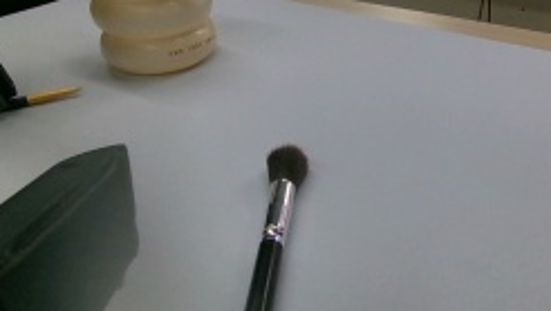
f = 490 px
(1) Does the camera see the makeup brush located at (267, 253) from a shorter distance than the pot located at (148, 3)?
Solution: yes
(2) Looking from the camera, how much further away is the surface at (142, 186) than the surface at (428, 287), in centimeters? Answer in a sentence.
Solution: My estimate is 8.2 centimeters.
(3) For this image, is the thin brush located at (16, 101) less than 22 centimeters away from the camera?
Solution: no
